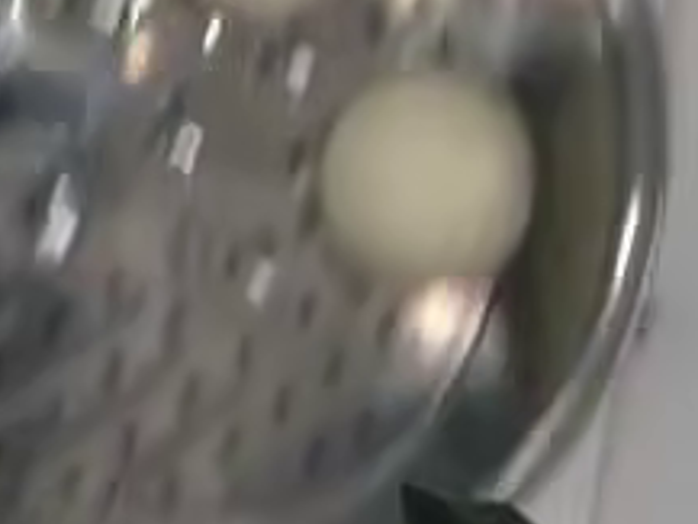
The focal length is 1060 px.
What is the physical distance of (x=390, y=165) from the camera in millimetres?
358

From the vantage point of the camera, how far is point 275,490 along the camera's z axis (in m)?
0.372

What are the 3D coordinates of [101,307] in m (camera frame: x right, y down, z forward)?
(-0.083, 0.015, 0.347)

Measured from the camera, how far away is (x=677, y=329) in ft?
2.011

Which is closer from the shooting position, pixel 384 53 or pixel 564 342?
pixel 564 342

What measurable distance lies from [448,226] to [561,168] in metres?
0.045

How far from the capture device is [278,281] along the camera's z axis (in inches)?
14.77

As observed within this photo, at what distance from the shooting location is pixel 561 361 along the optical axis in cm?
35.2

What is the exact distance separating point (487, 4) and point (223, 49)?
93mm

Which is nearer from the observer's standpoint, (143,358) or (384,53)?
(143,358)

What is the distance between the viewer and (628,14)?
14.35 inches

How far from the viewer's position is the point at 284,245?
376mm

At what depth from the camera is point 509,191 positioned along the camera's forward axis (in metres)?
0.363

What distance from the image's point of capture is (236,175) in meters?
0.370

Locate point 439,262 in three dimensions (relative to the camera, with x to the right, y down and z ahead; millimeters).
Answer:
(28, 0, 362)

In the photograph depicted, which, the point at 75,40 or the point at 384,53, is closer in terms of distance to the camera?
the point at 75,40

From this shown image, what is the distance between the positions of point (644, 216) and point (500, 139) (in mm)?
51

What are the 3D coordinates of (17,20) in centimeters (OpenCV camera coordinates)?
(-11.0, -8.0, 33.8)

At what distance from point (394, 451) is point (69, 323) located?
0.401ft

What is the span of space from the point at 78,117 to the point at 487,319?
157 millimetres
